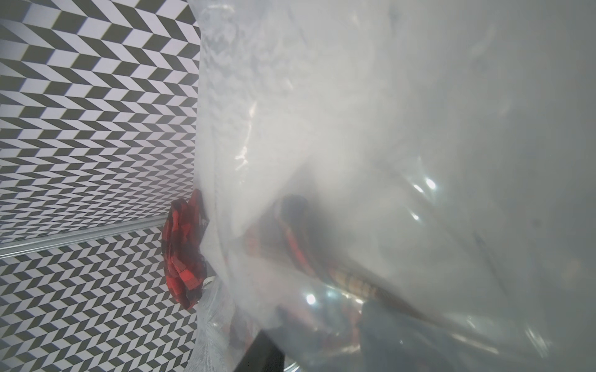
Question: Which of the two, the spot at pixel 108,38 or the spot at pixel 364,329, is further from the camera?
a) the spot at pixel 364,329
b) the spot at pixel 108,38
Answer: b

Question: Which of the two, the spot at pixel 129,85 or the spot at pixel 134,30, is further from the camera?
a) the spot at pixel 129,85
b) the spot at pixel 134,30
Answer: a

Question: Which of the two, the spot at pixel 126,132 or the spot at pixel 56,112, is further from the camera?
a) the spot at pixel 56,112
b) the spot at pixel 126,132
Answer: b

